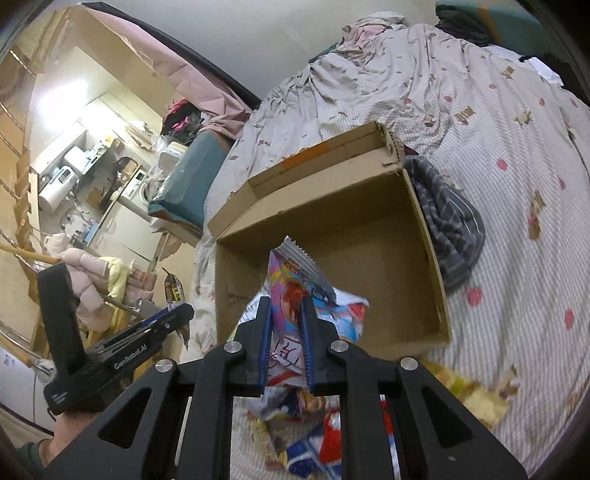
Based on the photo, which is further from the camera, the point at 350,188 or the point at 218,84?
the point at 218,84

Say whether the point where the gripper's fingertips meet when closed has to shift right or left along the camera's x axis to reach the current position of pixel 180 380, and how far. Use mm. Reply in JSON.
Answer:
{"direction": "left", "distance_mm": 38}

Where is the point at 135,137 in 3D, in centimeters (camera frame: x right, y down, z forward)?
(-205.6, -147.1, 235.3)

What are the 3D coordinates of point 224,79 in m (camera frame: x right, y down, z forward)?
(-0.334, -0.899, 0.961)

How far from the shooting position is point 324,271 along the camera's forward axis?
1.107 feet

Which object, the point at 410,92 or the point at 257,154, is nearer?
the point at 410,92

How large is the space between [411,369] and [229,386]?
0.207 feet

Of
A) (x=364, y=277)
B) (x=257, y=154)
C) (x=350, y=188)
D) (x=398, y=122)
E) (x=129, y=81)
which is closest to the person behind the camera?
(x=350, y=188)

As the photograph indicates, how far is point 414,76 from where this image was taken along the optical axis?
46.5 cm

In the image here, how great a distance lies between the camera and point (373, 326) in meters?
0.263

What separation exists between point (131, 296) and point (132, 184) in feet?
4.704

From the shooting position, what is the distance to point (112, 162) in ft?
7.596

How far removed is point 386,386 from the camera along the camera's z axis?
0.063 metres

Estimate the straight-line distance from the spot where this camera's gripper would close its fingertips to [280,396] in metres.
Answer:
0.181

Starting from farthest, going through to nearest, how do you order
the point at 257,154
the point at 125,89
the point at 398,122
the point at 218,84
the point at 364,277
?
the point at 125,89 > the point at 218,84 > the point at 257,154 > the point at 398,122 > the point at 364,277

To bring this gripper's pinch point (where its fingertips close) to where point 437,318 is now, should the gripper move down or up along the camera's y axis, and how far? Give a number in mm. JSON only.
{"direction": "down", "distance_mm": 50}

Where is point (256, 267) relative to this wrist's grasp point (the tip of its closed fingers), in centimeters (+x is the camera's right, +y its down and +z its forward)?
(-5.3, 0.2, 27.5)

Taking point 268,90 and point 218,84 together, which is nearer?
point 218,84

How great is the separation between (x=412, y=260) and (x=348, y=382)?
0.838 feet

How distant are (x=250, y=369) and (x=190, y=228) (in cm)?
62.3

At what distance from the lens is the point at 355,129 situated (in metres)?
0.350

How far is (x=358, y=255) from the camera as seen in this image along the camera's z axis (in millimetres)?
315

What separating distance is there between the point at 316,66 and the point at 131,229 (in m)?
2.504

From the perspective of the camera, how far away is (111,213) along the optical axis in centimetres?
204.9

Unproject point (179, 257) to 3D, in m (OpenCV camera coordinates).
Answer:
(-1.010, 0.113, 2.002)

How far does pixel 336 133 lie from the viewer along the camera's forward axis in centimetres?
50.3

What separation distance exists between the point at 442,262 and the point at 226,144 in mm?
927
